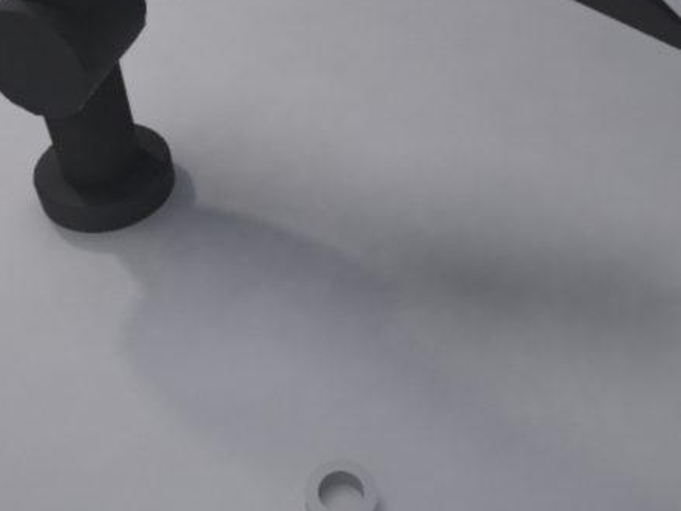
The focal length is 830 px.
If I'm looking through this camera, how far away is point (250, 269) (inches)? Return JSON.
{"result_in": 29.5}
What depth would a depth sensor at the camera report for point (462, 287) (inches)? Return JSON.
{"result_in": 28.8}
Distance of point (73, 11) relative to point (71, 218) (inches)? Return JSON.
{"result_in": 8.2}
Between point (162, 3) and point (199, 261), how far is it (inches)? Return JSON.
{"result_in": 18.9}
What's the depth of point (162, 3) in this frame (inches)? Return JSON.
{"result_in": 42.3}
